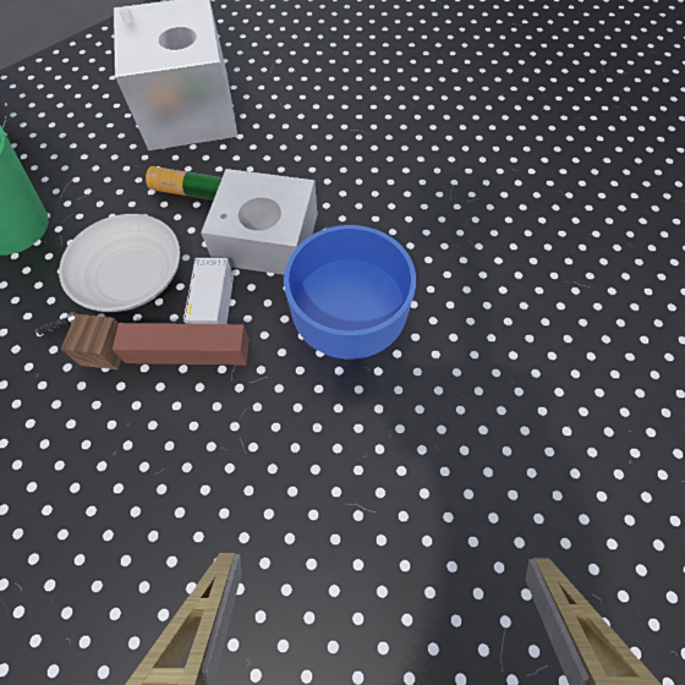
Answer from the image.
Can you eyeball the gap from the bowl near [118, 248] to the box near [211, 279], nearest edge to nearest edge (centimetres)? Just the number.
1.3
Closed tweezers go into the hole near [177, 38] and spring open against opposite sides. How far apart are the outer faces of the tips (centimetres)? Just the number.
3.4
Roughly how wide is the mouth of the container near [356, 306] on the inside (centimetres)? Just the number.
9.0
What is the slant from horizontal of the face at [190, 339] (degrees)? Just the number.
0
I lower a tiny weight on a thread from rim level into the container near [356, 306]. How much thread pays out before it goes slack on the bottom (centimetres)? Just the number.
3.8
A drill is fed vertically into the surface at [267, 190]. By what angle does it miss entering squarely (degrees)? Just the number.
0
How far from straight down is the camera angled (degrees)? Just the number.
27
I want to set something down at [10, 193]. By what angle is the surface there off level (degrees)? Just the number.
81
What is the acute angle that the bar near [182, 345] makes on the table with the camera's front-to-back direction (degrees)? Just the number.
88
